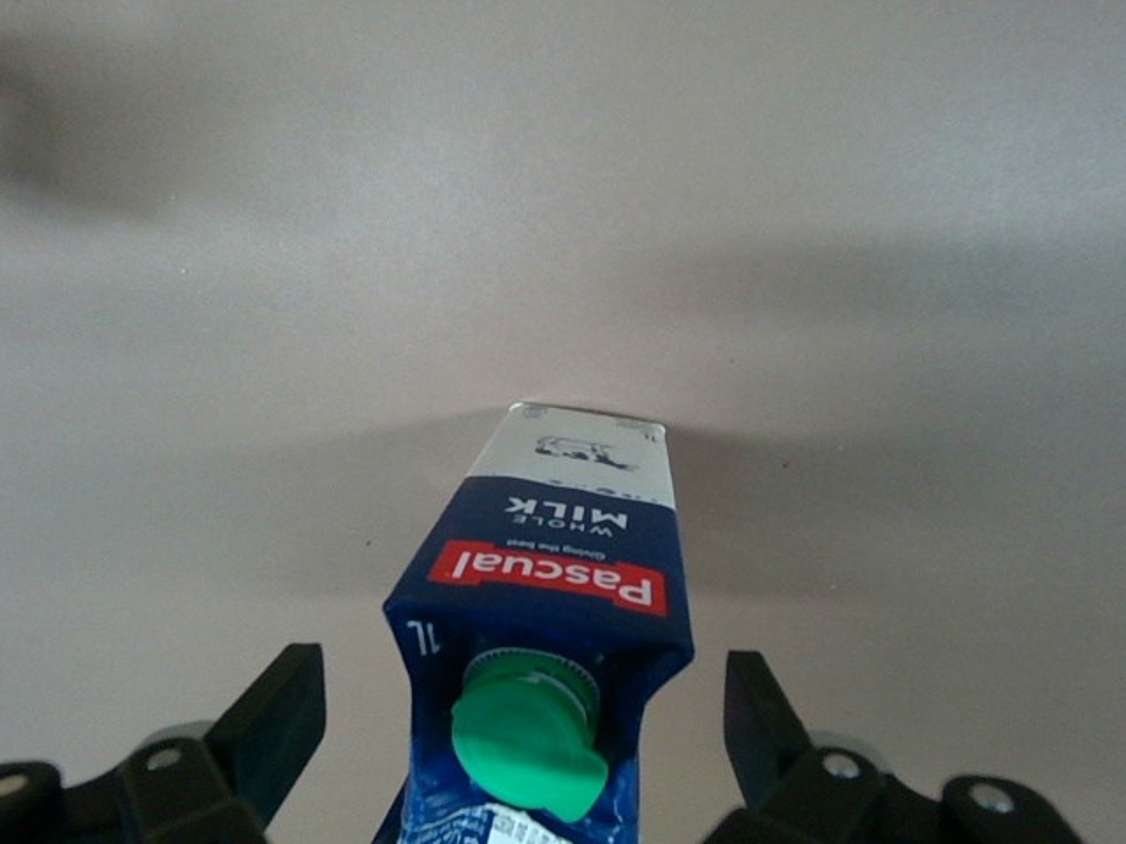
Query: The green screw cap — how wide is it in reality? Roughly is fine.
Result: About 3 centimeters.
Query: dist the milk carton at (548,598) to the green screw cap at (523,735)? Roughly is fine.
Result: About 3 centimeters.
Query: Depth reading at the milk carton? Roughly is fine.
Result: About 16 centimeters.
